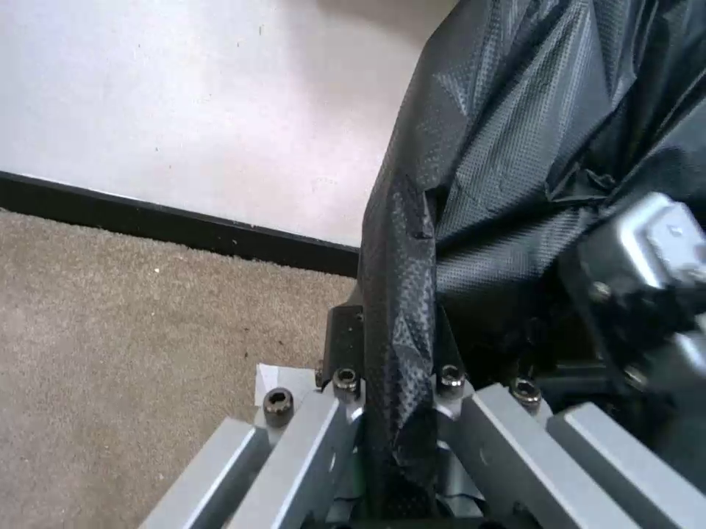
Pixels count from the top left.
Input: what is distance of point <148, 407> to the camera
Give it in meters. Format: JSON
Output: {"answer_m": 0.452}
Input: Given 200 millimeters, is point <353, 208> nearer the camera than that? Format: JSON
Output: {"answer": false}
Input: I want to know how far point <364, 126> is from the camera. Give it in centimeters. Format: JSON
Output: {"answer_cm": 52.2}
